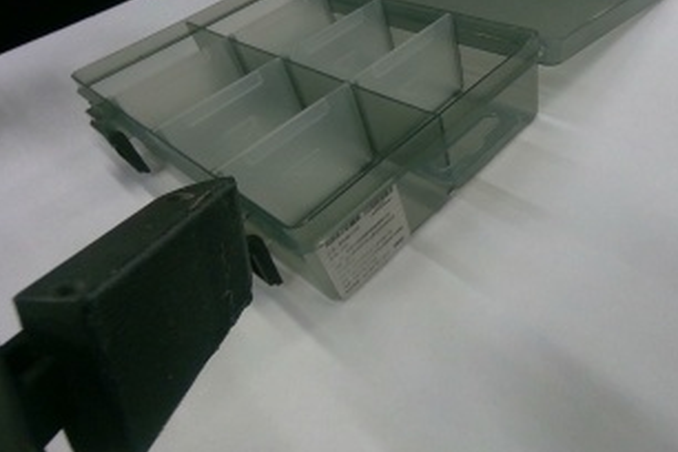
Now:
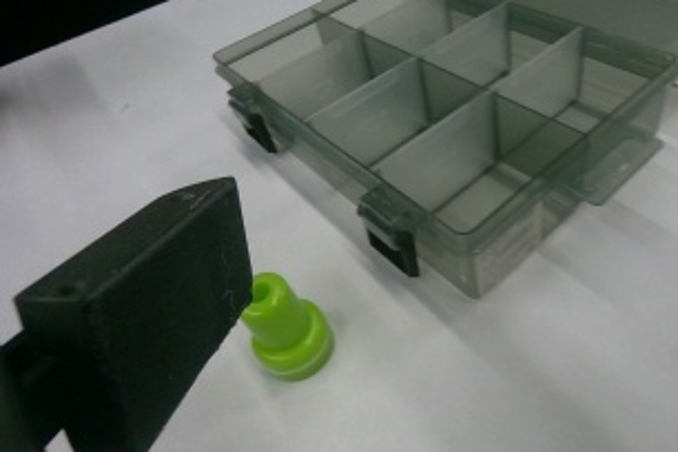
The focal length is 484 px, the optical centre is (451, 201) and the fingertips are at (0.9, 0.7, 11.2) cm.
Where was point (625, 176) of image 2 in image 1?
[490, 154]
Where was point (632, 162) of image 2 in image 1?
[496, 141]
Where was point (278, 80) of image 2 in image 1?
[135, 95]
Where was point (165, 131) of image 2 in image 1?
[34, 162]
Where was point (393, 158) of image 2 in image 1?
[238, 159]
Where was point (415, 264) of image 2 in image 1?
[274, 270]
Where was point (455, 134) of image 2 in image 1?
[314, 130]
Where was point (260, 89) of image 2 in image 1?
[116, 105]
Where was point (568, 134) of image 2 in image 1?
[415, 114]
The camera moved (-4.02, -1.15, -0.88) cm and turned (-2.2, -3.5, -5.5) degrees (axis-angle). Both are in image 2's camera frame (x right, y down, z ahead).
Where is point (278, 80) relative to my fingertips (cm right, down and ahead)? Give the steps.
Same point in image 1: (135, 95)
Lens distortion: small
With the camera's turn undone = (135, 95) rotated by (2.2, 3.5, 5.5) degrees = (185, 52)
Shift in x = 185 - 278 = -93 px
Pixels from centre = 185 - 451 = -266 px
Depth = (focal length * move right - pixels from centre * move ahead) / shift = (484 * (-4.02) - (-266) * (-0.88)) / (-93) = (-1945.68 - 234.08) / (-93) = -2179.76 / (-93) = 23.4 cm
Right of the camera = (x - centre x) * depth / focal length = (278 - 451) * 23.4 / 484 = -8.4 cm
Down from the camera = (y - centre y) * depth / focal length = (80 - 201) * 23.4 / 484 = -5.8 cm
Offset = (right, down, depth) - fingertips = (-8.4, -5.8, 23.4) - (0.9, 0.7, 11.2) = (-9.3, -6.5, 12.2) cm
Between the fingers? no
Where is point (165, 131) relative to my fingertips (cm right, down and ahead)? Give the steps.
Same point in image 1: (34, 162)
Lens distortion: small
With the camera's turn undone = (34, 162) rotated by (2.2, 3.5, 5.5) degrees = (87, 109)
Shift in x = 87 - 165 = -78 px
Pixels from centre = 87 - 451 = -364 px
Depth = (focal length * move right - pixels from centre * move ahead) / shift = (484 * (-4.02) - (-364) * (-0.88)) / (-78) = (-1945.68 - 320.32) / (-78) = -2266 / (-78) = 29.1 cm
Right of the camera: about -17.4 cm
Down from the camera: about -4.2 cm
Offset = (right, down, depth) - fingertips = (-17.4, -4.2, 29.1) - (0.9, 0.7, 11.2) = (-18.3, -4.9, 17.9) cm
Between the fingers? no
